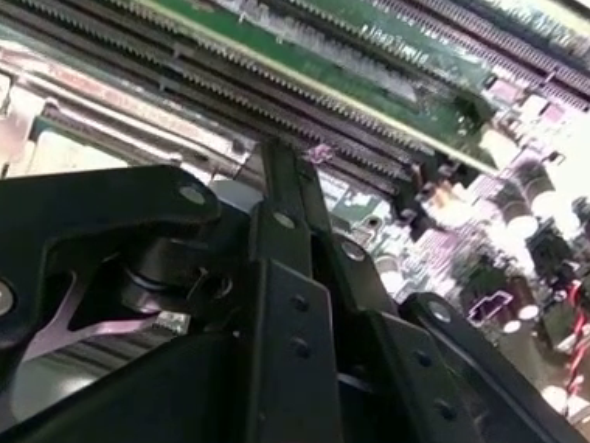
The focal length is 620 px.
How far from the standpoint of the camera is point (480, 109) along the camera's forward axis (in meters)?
0.15

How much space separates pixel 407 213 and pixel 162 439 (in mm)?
112

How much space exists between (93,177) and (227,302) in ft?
0.10

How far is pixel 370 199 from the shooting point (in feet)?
0.60

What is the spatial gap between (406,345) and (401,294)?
0.11 m

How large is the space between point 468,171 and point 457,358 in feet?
0.19

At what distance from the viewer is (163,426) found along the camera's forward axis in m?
0.07

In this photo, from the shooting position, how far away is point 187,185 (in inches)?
4.57

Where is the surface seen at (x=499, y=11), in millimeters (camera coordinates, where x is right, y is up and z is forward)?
(47, 48, 146)

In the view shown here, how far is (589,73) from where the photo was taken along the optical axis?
14.7 cm

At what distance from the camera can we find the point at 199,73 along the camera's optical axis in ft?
0.50

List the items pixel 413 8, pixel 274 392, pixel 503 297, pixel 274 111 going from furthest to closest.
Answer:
1. pixel 503 297
2. pixel 274 111
3. pixel 413 8
4. pixel 274 392

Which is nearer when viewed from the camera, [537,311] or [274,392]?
[274,392]

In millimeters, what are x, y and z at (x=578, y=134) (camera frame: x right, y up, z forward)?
(73, 23, 167)

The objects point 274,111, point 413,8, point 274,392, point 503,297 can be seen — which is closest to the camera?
point 274,392

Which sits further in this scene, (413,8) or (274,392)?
(413,8)

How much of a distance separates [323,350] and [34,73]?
0.12 meters

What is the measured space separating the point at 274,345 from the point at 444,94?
9.7cm

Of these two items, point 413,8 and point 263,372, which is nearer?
point 263,372

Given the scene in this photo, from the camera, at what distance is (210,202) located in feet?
0.38

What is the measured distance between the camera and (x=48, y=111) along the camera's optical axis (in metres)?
0.16

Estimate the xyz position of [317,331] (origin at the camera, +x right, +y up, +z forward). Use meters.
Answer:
(0.003, -0.016, 0.088)

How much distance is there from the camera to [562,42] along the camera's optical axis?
151mm
